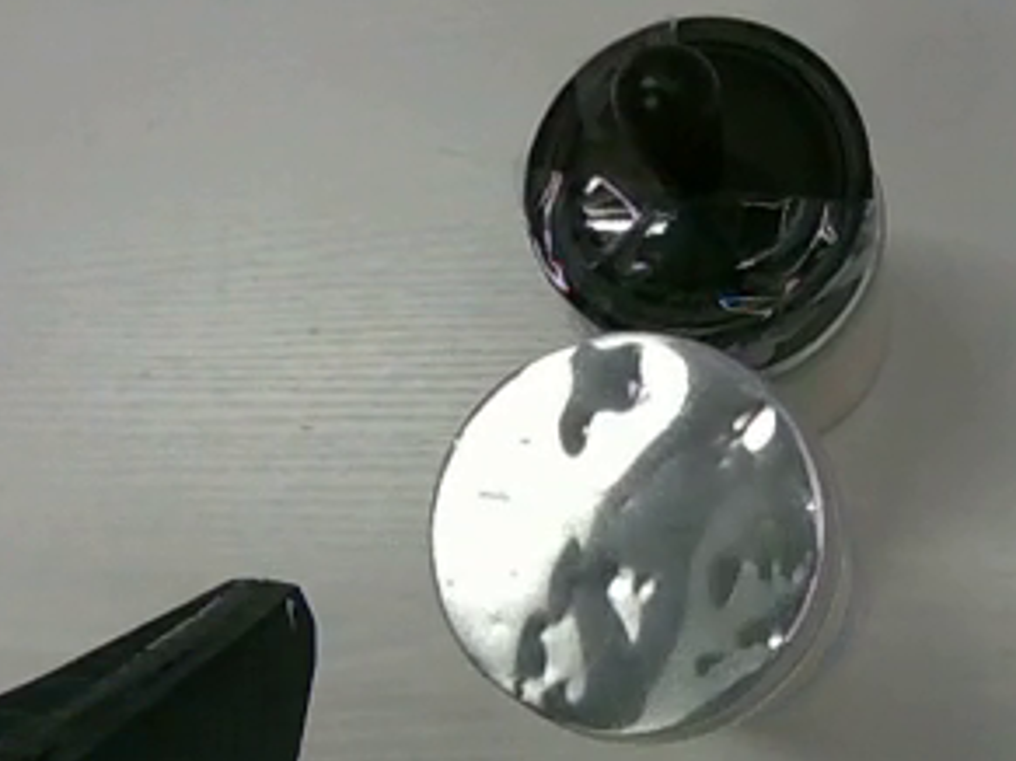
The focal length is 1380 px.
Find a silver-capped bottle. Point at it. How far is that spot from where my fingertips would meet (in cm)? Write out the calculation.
Where the fingertips would meet: at (693, 613), depth: about 14.9 cm
Silver-capped bottle: at (640, 532), depth: about 18.9 cm
Forward = object depth - fingertip depth = 18.9 - 14.9 = 4.0 cm
Right of the fingertips: about -0.7 cm
Down from the fingertips: about -0.5 cm
Straight-line distance = sqrt(forward^2 + right^2 + down^2) = sqrt(4.0^2 + (-0.7)^2 + (-0.5)^2) = 4.1 cm
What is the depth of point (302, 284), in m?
0.363
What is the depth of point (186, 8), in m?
0.382
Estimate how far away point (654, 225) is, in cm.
23.4
